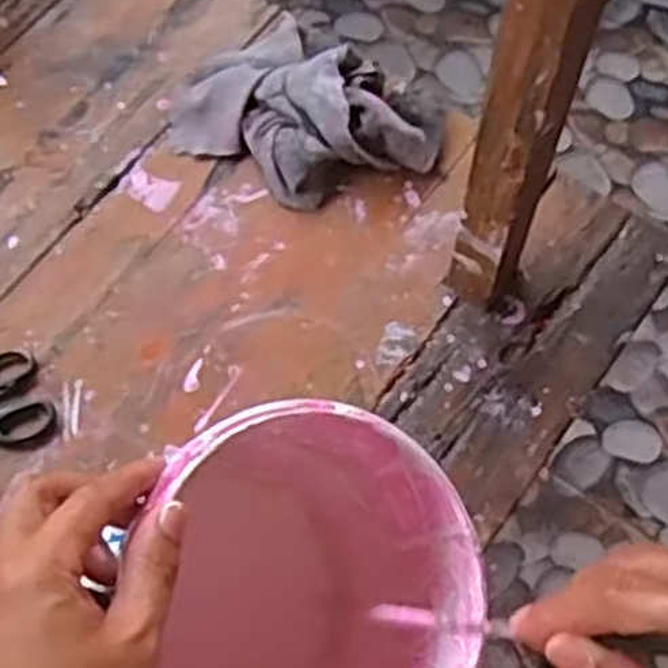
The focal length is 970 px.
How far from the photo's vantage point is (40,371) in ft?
2.31

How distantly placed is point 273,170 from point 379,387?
0.639 feet

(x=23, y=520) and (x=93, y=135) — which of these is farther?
(x=93, y=135)

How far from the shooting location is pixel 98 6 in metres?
0.85

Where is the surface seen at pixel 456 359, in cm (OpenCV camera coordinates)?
(9.0, 1.8, 70.6)

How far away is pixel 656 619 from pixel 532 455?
0.38 meters

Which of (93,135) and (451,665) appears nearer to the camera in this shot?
(451,665)

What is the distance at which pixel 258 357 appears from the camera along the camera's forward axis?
711 millimetres

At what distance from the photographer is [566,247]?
2.446ft

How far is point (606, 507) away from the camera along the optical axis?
137.7 cm

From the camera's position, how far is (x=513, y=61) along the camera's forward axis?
498 mm

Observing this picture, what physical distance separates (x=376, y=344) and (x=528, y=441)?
0.13 metres

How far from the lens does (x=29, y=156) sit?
2.573ft

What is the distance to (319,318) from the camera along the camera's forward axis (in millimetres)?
725

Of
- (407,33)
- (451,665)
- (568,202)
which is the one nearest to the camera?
(451,665)

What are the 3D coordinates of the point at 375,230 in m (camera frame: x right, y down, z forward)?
(0.032, -0.081, 0.757)

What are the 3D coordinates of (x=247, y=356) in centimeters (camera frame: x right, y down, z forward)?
(-6.3, 1.7, 71.2)

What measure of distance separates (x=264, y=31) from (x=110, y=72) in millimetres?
134

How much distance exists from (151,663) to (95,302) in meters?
0.42

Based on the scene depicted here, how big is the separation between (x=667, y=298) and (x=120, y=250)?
104.8 cm

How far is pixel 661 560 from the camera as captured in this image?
0.32 meters

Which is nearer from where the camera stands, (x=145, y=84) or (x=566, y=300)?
(x=566, y=300)

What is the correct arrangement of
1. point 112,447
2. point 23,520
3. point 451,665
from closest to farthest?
1. point 23,520
2. point 451,665
3. point 112,447
